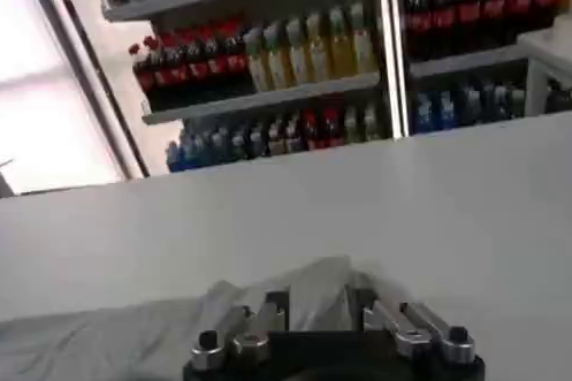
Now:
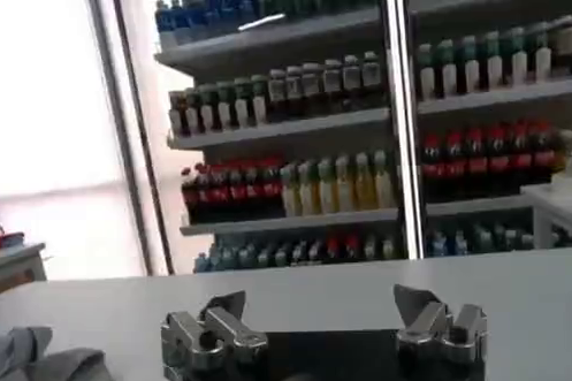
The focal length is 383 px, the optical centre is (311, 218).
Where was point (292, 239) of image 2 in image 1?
[267, 117]
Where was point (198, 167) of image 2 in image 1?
[148, 42]
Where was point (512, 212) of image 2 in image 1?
[504, 65]
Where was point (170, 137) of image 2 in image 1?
[106, 7]
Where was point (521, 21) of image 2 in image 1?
out of view
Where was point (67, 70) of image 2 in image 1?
out of view
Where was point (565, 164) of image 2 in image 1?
[569, 3]
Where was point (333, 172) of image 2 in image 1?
[304, 34]
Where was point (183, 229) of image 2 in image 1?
[146, 118]
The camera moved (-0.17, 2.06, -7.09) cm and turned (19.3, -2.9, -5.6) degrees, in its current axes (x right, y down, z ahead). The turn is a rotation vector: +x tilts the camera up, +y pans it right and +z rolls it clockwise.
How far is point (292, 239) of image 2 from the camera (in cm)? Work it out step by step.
In image 1: (267, 117)
Lens distortion: small
With the camera's turn undone = (267, 117) rotated by (-19.3, 2.9, 5.6) degrees = (291, 246)
Parallax in y = 246 - 239 = 7 px, too small to triangulate
Depth ≈ 169.1 cm
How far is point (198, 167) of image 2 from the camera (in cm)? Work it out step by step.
In image 1: (148, 42)
Lens distortion: small
With the camera's turn undone = (148, 42) rotated by (-19.3, 2.9, 5.6) degrees = (194, 171)
Parallax in x = 194 - 198 = -4 px, too small to triangulate
Depth ≈ 162.3 cm
